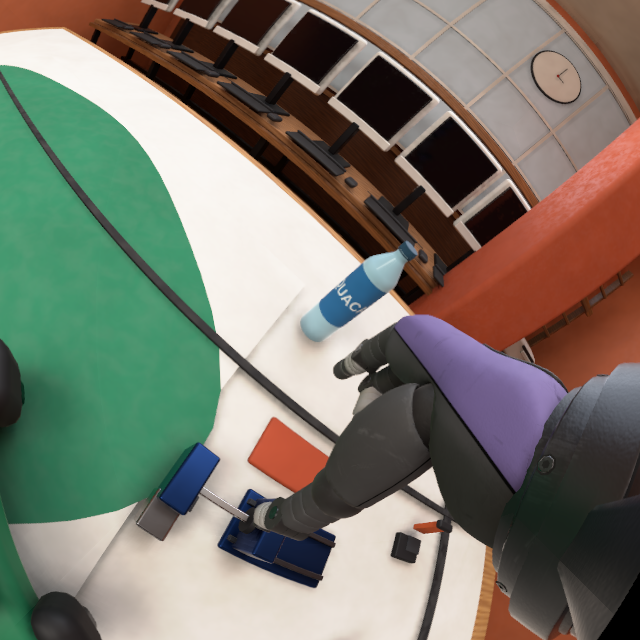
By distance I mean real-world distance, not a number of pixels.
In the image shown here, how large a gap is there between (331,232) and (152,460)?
93.5cm

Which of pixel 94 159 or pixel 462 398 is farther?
pixel 94 159

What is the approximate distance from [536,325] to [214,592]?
178.1 cm

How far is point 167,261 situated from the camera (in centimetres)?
48.9

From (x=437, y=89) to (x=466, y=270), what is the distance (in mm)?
1427

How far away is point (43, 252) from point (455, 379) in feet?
1.885

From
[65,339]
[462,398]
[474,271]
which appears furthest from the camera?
[474,271]

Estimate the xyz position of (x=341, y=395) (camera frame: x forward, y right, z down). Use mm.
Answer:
(615, 47, 167)

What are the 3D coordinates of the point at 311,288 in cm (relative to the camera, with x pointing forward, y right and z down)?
(75.3, -2.3, -8.3)

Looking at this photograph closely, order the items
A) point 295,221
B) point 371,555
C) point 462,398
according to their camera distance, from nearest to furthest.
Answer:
point 462,398 → point 371,555 → point 295,221

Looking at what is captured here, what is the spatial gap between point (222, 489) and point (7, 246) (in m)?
0.544

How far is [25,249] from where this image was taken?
28.7 cm

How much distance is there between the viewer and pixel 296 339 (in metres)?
0.619

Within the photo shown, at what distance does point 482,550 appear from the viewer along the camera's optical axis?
2.019ft

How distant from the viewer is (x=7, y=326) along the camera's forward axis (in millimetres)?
231

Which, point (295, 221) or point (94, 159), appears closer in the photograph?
point (94, 159)

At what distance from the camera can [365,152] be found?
2575mm

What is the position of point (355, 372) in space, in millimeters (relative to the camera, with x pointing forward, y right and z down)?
(178, 22, 33)

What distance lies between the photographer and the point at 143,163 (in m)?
0.567

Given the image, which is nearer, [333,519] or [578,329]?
[333,519]

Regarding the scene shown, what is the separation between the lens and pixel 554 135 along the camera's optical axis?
1.710 m

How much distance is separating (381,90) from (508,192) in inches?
44.52

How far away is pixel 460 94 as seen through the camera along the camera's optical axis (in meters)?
1.904
